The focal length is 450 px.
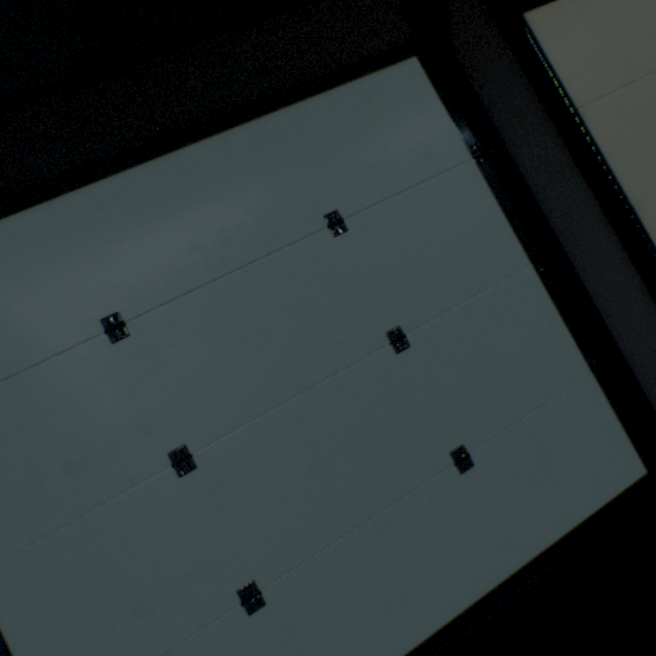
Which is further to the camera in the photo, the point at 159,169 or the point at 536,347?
the point at 536,347

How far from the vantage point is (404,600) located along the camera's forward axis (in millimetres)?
1663

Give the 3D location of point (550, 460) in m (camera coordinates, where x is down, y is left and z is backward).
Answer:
(0.52, -0.89, -1.83)

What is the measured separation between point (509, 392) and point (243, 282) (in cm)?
114

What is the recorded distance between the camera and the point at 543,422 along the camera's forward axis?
72.3 inches

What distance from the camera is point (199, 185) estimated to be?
5.43 feet

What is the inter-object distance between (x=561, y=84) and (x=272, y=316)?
5.64ft

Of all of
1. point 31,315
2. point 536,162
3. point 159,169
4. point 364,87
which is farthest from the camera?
point 536,162

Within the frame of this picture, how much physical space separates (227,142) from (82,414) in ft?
3.67

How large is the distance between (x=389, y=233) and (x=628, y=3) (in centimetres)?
177

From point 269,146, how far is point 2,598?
177 centimetres

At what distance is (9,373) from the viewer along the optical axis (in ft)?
4.84

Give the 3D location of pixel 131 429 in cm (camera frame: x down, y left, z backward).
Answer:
(34, 67, -154)

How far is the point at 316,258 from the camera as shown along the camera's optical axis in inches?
67.5

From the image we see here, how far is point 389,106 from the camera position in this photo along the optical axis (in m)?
1.84

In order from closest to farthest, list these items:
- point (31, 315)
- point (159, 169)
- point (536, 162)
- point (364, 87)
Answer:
1. point (31, 315)
2. point (159, 169)
3. point (364, 87)
4. point (536, 162)

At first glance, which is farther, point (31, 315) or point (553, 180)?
point (553, 180)

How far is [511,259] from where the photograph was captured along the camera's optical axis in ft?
6.16

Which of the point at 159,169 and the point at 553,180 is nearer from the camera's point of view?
the point at 159,169

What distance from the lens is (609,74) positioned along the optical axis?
6.80ft

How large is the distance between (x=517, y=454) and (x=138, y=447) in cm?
142

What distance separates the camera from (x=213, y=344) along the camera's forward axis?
5.29 feet

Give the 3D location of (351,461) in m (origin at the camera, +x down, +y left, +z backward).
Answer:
(0.49, -0.09, -1.67)
